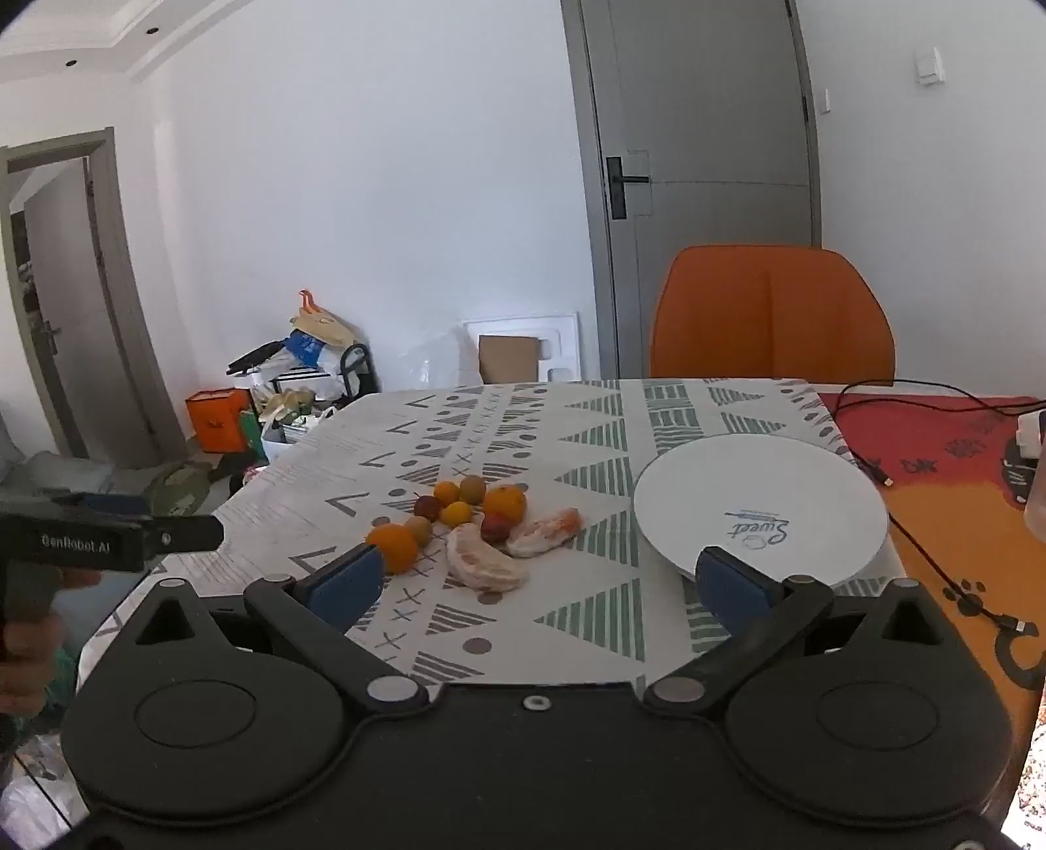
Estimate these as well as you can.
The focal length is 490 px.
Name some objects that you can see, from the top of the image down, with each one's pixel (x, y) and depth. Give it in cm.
gray door: [701, 113]; 139.4 cm
orange chair: [808, 314]; 79.7 cm
blue plastic bag: [307, 348]; 190.4 cm
brown cardboard box: [503, 359]; 193.7 cm
orange box: [214, 414]; 222.8 cm
small yellow fruit: [472, 489]; 46.4 cm
orange fruit: [446, 492]; 46.2 cm
orange fruit: [509, 502]; 42.3 cm
white round plate: [784, 507]; 38.0 cm
small brown fruit: [429, 507]; 45.1 cm
orange fruit: [459, 512]; 43.6 cm
small yellow fruit: [419, 526]; 41.8 cm
small brown fruit: [495, 528]; 41.1 cm
peeled pomelo segment: [538, 537]; 39.7 cm
orange fruit: [398, 546]; 38.3 cm
peeled pomelo segment: [479, 565]; 37.7 cm

